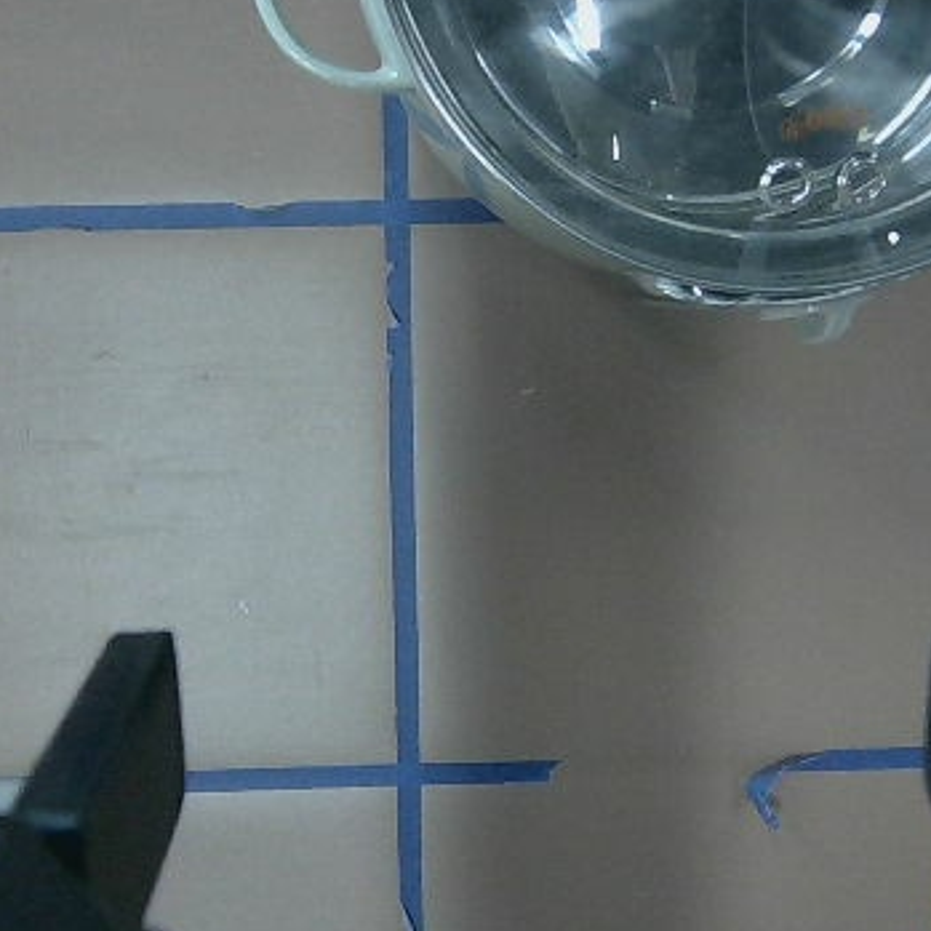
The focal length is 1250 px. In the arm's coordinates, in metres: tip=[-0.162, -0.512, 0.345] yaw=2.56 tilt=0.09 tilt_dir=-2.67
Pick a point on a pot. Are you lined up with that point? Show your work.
Pot: pixel (756, 12)
Where the gripper would land: (473, 353)
Error right in the picture ≈ 0.095 m
Error up in the picture ≈ 0.121 m
Picture right, in the arm's axes = (cos(yaw), sin(yaw)) = (cos(2.56), sin(2.56)) = (-0.836, 0.549)
Picture up, in the arm's axes = (-sin(yaw), cos(yaw)) = (-0.549, -0.836)
Move = error right · picture right + error up · picture up = 0.095 · (-0.836, 0.549) + 0.121 · (-0.549, -0.836) = (-0.146, -0.049) m
New position = tip + move = (-0.162, -0.512) + (-0.146, -0.049) = (-0.308, -0.561) m
Length of the move = √((-0.146)² + (-0.049)²) = 0.154 m
Lined up (within 0.02 m)? 0.154 ≥ 0.02, so no
